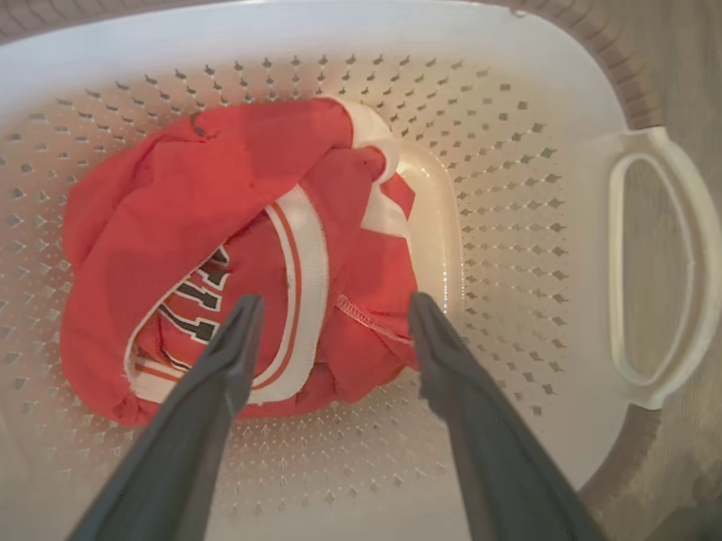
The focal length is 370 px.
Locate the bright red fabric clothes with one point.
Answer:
(169, 226)

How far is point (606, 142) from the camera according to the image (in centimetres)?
15.0

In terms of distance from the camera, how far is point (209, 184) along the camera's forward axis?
0.619ft

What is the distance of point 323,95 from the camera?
0.191 m

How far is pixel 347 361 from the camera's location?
23.6cm

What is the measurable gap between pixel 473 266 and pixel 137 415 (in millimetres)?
231

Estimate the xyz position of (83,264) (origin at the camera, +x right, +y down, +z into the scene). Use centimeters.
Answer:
(-15.7, -0.4, 20.2)

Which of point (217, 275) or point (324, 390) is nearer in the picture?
point (217, 275)

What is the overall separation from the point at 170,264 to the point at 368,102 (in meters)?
0.136

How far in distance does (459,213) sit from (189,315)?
18.0 cm

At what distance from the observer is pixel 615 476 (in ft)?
0.533

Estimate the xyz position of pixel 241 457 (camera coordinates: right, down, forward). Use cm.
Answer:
(-7.7, 12.0, 23.8)

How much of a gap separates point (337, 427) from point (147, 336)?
140mm

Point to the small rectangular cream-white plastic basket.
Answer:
(544, 97)

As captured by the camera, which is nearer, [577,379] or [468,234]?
[577,379]

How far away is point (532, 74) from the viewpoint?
0.151 m

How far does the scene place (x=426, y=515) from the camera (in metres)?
0.193

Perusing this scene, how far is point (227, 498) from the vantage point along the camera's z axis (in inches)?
8.21
